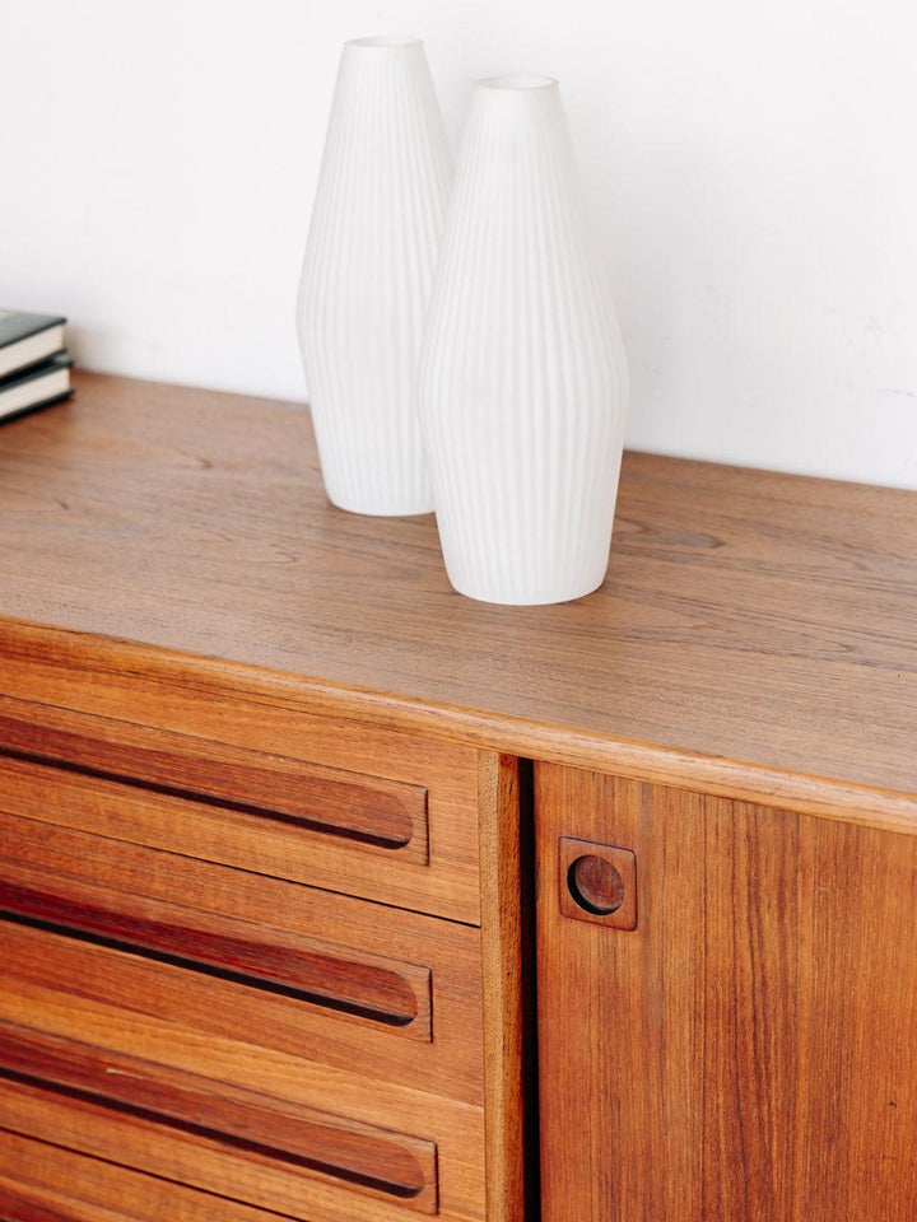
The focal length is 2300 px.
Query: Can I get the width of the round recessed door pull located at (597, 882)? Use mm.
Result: 54 mm.
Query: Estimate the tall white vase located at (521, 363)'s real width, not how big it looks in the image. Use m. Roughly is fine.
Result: 0.12 m.
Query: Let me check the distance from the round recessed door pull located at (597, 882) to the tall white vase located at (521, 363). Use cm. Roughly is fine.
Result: 32 cm.
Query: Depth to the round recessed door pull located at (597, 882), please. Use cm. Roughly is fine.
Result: 136 cm.
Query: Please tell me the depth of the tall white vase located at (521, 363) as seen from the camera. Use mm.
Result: 1401 mm.
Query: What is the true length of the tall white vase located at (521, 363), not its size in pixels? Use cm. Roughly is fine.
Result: 32 cm.
